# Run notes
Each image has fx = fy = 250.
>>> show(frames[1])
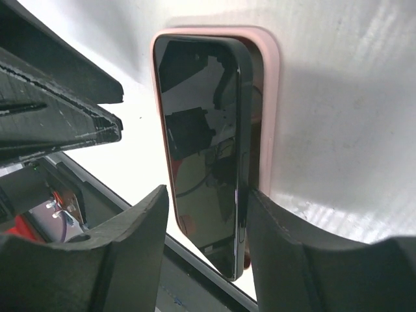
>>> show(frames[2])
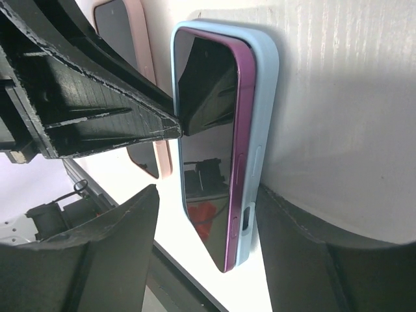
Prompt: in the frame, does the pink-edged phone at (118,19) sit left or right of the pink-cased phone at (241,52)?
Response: left

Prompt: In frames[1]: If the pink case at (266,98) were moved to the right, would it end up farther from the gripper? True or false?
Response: True

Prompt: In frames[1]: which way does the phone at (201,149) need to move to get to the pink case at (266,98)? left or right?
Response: right

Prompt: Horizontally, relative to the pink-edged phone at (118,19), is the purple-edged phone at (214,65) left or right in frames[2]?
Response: right

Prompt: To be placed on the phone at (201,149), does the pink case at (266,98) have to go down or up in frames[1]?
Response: down

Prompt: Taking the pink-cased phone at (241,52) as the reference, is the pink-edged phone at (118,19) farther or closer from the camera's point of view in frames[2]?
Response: farther

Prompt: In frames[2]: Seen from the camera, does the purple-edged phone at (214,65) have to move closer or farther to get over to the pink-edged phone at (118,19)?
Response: farther

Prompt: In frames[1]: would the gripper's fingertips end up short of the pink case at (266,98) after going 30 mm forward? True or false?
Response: False

